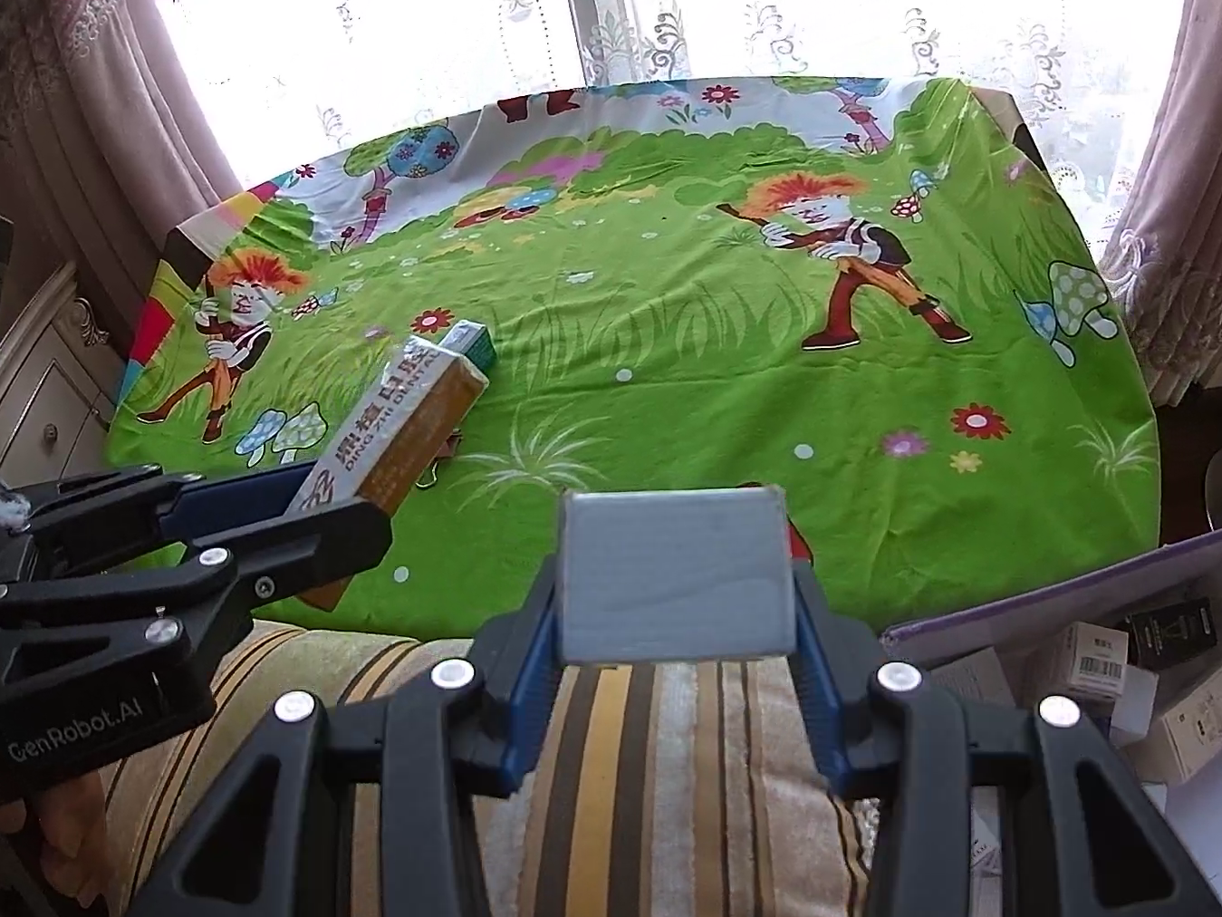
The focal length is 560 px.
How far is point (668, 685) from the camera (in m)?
0.174
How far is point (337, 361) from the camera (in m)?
0.398
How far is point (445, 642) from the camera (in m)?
0.198
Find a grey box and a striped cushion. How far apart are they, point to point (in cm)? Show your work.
Grey box: at (662, 573), depth ~ 10.0 cm
Striped cushion: at (678, 872), depth ~ 10.8 cm
Gap across the image ~ 8.7 cm
Depth gap = 10.8 - 10.0 = 0.8 cm
Total distance = sqrt(gap across the image**2 + depth gap**2) = sqrt(8.7**2 + 0.8**2) = 8.7 cm
